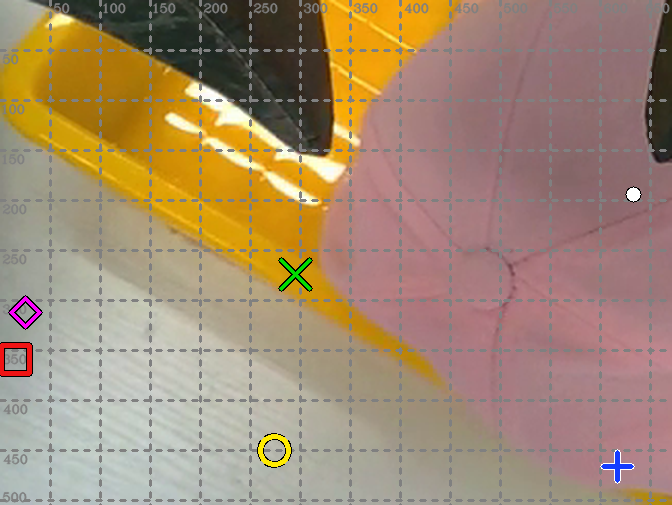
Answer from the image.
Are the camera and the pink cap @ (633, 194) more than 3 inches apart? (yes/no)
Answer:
yes
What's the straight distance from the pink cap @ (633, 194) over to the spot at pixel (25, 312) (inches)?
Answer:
The spot at pixel (25, 312) lies at a distance from the pink cap @ (633, 194) of about 9.1 inches.
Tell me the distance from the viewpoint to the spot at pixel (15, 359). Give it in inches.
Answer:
Along the camera's viewing axis, the spot at pixel (15, 359) is 12.5 inches out.
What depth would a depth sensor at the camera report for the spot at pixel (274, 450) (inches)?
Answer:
From the viewpoint of this photo, the spot at pixel (274, 450) is 12.4 inches away.
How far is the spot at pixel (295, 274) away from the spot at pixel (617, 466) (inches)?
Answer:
A string stretched from the spot at pixel (295, 274) to the spot at pixel (617, 466) would measure 4.5 inches.
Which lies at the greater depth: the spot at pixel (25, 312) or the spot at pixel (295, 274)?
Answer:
When the spot at pixel (25, 312) and the spot at pixel (295, 274) are compared by camera distance, the farther is the spot at pixel (25, 312).
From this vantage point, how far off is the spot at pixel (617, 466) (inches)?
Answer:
The camera depth at the spot at pixel (617, 466) is 8.5 inches.
